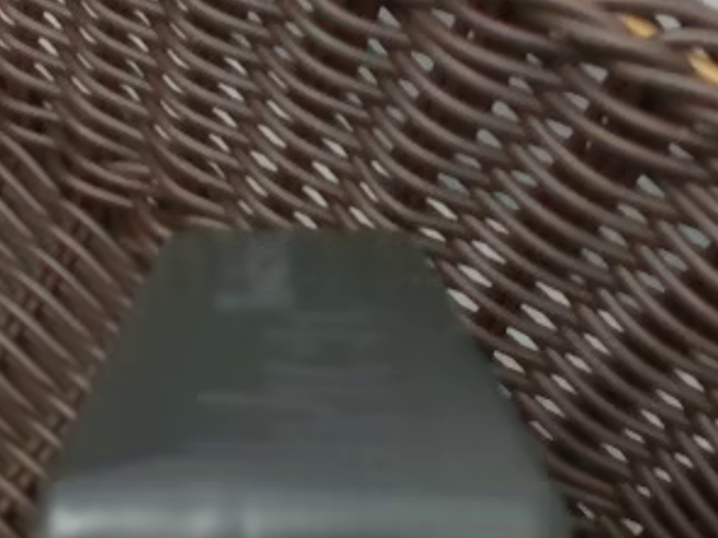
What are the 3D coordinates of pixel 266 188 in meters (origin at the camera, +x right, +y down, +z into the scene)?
(-0.017, -0.015, 0.273)

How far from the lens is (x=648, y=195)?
22.3 cm

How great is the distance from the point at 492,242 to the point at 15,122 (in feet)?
0.35

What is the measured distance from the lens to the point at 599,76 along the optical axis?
8.51 inches

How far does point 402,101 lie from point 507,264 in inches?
1.34

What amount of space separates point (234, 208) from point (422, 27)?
0.07 m

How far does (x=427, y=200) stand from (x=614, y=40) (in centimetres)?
5.5

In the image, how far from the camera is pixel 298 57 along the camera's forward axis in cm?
24.6

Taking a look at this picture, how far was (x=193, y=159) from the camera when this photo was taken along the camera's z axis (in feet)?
0.93

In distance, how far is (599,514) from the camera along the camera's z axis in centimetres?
27.7

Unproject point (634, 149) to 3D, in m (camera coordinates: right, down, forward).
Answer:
(0.039, -0.017, 0.217)

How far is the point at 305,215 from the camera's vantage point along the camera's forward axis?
0.27 meters

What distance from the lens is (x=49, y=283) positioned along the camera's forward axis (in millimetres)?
291

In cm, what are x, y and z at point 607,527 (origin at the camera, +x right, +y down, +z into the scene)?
(4.5, 4.7, 27.7)

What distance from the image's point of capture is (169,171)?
0.937ft

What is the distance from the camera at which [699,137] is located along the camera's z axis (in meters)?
0.21
